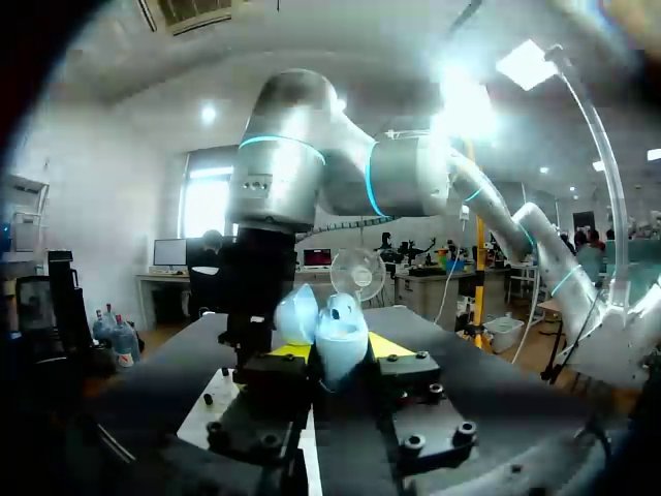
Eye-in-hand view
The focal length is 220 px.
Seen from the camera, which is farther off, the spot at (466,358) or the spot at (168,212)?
spot at (168,212)
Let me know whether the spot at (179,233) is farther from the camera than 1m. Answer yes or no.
yes
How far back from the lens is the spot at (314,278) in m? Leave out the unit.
2.33
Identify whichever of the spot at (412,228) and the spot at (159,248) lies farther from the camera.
spot at (412,228)
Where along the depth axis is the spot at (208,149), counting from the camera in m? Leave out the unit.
2.59
